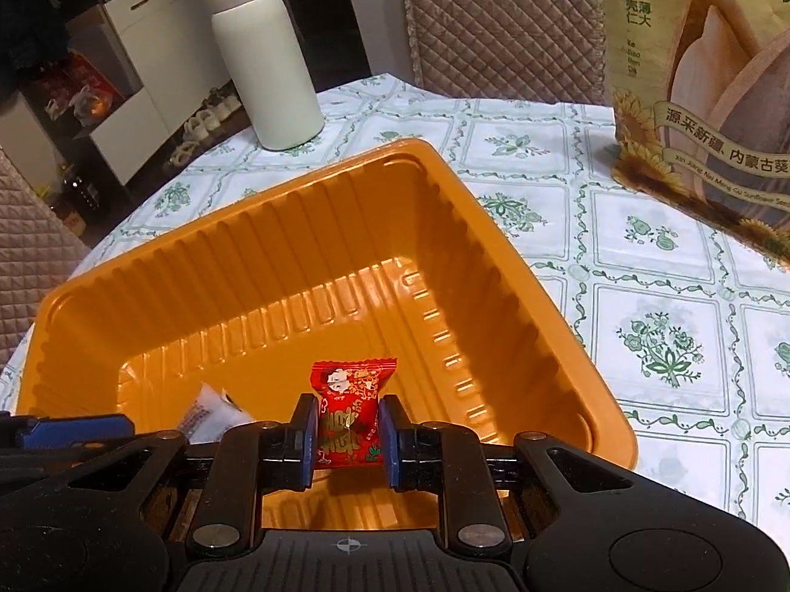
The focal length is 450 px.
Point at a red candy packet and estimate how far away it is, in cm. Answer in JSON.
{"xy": [347, 387], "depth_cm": 14.6}
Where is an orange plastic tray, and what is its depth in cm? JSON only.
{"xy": [374, 254], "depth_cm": 27.8}
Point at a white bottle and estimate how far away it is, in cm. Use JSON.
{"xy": [250, 17], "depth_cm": 30.8}
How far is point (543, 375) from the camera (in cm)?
15.8
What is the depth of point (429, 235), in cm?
25.0
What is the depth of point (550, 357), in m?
0.151
